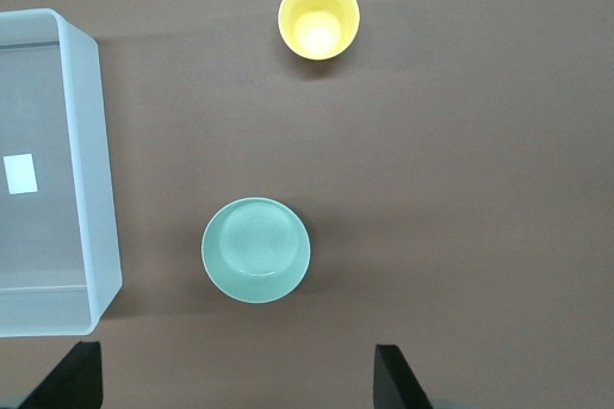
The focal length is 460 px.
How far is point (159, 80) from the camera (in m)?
0.53
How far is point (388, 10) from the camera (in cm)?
51.0
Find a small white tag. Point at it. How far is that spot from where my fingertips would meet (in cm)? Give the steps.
Where the fingertips would meet: pixel (240, 351), depth ≈ 16.4 cm
Small white tag: pixel (20, 171), depth ≈ 55.3 cm
Forward = object depth - fingertip depth = 55.3 - 16.4 = 38.9 cm
Right of the fingertips ≈ -28.9 cm
Down from the fingertips ≈ -6.9 cm
Total distance = √(forward² + right² + down²) = √(38.9² + (-28.9)² + (-6.9)²) = 48.9 cm
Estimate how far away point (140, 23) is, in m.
0.52
